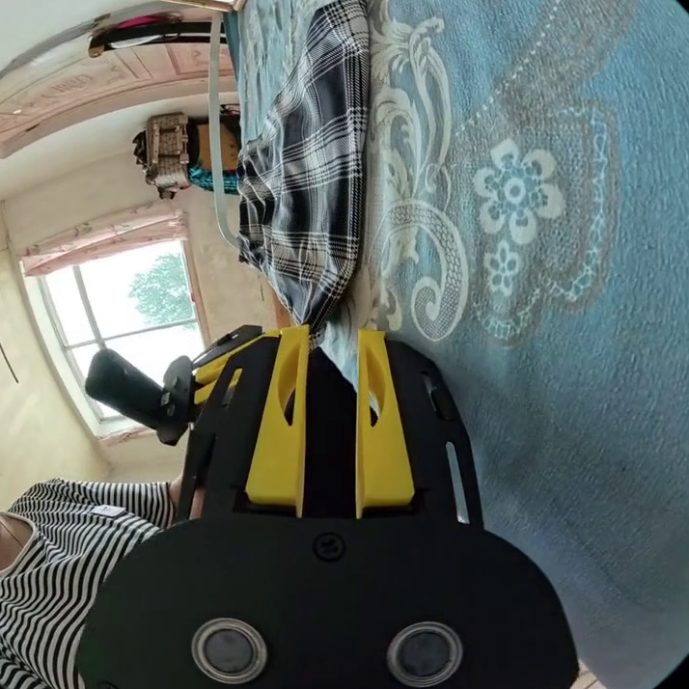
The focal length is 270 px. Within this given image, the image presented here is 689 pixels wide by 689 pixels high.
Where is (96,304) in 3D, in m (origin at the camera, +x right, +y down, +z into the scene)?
(-3.500, -0.560, 2.816)

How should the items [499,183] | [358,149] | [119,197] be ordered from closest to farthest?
[499,183]
[358,149]
[119,197]

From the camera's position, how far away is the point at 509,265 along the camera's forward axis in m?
0.104

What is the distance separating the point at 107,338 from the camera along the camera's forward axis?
3.092m

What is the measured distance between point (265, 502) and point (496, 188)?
0.146m

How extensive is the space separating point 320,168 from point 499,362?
0.764ft

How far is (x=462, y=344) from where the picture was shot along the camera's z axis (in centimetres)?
14.0

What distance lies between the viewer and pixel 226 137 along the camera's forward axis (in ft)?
6.435

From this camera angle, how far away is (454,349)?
147 mm

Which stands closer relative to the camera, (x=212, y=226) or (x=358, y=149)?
(x=358, y=149)

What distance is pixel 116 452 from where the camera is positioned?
349.5cm

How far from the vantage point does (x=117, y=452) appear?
3.501 m

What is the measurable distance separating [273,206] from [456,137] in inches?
14.56

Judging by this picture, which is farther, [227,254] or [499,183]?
[227,254]

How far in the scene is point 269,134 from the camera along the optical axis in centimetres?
35.7

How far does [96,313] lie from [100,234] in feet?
3.940

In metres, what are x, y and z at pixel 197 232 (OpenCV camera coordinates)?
(-1.856, -1.428, 2.944)

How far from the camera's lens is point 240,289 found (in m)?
3.587

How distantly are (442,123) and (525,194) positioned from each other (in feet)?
0.218

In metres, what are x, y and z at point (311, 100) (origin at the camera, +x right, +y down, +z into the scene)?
(-0.029, -0.240, 0.201)

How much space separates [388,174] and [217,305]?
3.850 meters

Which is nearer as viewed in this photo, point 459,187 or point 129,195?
point 459,187

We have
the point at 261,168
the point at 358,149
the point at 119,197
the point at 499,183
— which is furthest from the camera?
the point at 119,197
